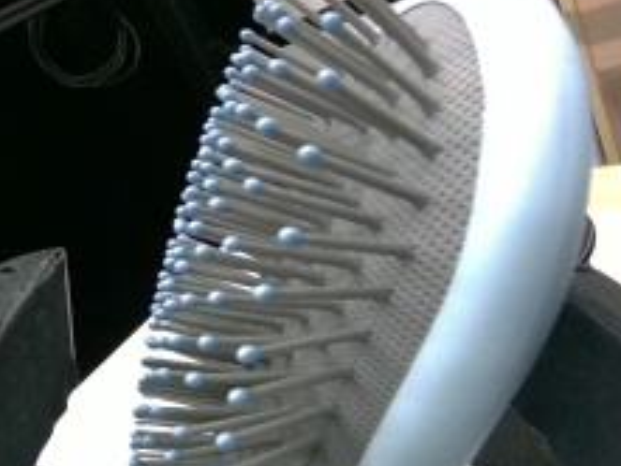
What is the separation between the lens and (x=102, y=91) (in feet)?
4.860

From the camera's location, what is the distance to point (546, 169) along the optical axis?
0.254 feet

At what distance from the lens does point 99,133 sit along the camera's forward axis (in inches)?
58.24

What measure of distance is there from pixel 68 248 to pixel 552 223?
1482 mm

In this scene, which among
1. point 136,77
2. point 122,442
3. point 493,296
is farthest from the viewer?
point 136,77

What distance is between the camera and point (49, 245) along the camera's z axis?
1.386 meters

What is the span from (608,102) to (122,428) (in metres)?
1.373

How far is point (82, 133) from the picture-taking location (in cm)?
145.0

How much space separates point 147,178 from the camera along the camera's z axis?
1.565m

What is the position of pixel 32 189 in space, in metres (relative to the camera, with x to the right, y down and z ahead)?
(-0.650, -0.103, 1.359)

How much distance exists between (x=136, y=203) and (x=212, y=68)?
0.396 metres

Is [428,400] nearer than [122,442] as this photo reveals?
Yes

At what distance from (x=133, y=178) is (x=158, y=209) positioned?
108 mm

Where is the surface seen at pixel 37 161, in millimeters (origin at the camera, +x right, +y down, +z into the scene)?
(-642, -170, 1372)

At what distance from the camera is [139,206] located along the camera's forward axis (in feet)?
5.101

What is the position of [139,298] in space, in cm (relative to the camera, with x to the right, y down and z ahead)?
(-45.0, 17.3, 155.6)

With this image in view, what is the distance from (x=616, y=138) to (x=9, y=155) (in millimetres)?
1392

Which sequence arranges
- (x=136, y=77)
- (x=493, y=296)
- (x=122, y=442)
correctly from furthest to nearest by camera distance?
(x=136, y=77) > (x=122, y=442) > (x=493, y=296)

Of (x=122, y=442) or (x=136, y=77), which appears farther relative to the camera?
(x=136, y=77)

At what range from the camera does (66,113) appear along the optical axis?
142.1cm

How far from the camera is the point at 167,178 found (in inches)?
63.10
